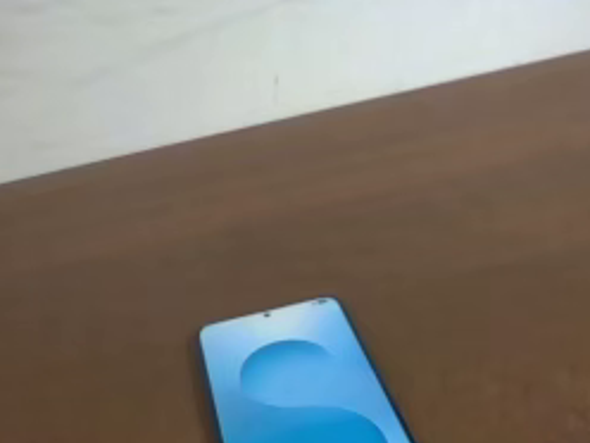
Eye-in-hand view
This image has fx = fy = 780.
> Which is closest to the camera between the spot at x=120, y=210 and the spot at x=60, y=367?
The spot at x=60, y=367
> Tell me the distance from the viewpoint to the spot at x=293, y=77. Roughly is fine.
621 mm
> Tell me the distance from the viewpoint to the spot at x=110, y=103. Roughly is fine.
592 mm
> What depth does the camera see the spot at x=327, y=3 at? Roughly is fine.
600 mm
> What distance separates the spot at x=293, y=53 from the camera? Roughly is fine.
612 mm
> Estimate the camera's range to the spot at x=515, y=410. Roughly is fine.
327 mm
